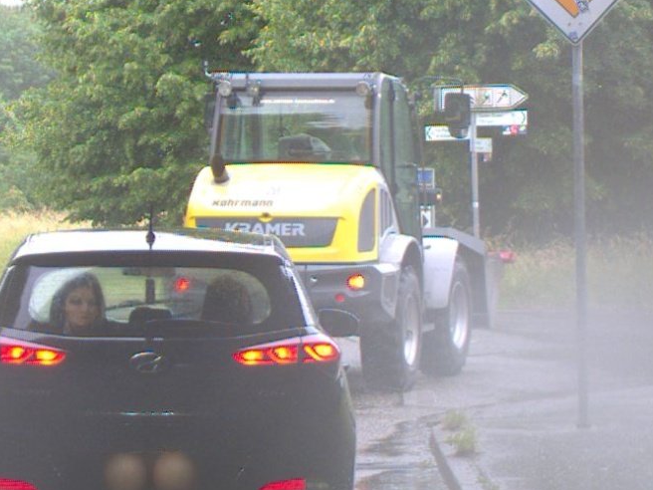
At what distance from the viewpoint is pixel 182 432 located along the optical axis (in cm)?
1337

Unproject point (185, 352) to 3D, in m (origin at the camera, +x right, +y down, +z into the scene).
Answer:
(-0.56, 0.42, 13.46)

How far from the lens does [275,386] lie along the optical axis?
44.0 ft

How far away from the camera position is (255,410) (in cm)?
1341

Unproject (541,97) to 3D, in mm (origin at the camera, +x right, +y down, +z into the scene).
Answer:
(3067, -2109, 49010)

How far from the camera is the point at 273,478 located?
13318 mm

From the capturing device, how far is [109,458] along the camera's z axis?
13.3 m

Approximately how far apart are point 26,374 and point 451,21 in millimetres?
37953

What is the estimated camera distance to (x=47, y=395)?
13436 millimetres

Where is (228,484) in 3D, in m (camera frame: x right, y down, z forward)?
(-0.38, 0.93, 13.34)

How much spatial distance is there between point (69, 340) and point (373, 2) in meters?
38.2

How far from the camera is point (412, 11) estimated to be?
50.7 m

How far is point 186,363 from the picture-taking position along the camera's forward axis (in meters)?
13.4

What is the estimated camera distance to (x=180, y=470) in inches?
525

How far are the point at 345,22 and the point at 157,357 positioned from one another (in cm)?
4097
